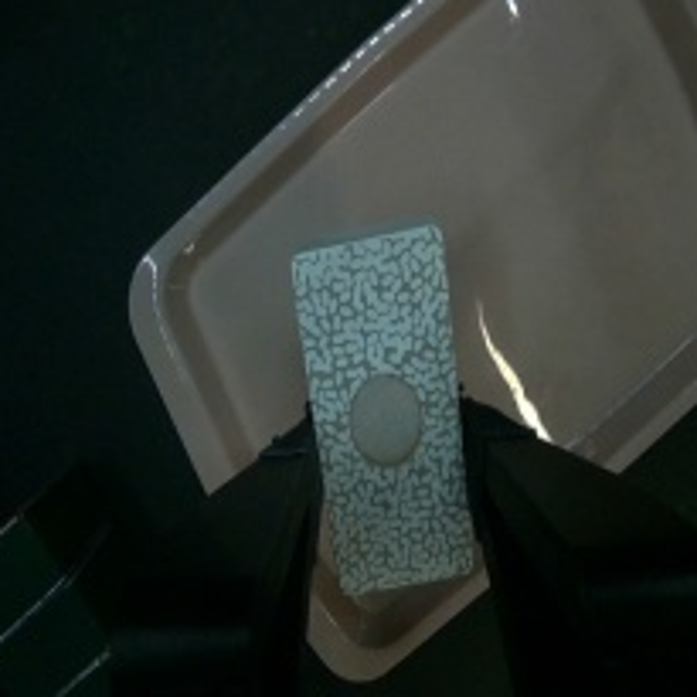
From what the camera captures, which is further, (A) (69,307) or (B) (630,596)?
(A) (69,307)

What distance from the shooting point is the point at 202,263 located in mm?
210

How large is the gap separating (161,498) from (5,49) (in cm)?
14.2

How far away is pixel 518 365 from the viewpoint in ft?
0.71

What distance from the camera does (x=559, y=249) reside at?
0.693ft

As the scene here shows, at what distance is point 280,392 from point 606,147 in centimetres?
14.9

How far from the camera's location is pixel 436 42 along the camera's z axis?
201mm

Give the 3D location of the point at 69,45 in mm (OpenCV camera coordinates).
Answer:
(-105, -85, 202)

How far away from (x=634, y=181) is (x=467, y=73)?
0.07 m

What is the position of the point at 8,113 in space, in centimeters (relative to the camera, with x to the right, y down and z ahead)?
(-12.9, -6.7, 20.6)

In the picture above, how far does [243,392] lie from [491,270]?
0.11 metres

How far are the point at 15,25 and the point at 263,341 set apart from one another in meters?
0.13

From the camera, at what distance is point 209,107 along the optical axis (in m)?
0.20

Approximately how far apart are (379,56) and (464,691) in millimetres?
208

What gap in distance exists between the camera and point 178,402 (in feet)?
0.67

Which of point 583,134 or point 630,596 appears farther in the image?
point 583,134

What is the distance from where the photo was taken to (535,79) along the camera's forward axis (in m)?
0.20

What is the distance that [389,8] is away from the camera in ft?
0.66

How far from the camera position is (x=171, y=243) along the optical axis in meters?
0.20

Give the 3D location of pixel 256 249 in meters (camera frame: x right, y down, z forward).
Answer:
(-0.036, -0.029, 0.211)

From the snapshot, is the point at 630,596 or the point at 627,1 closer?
the point at 630,596
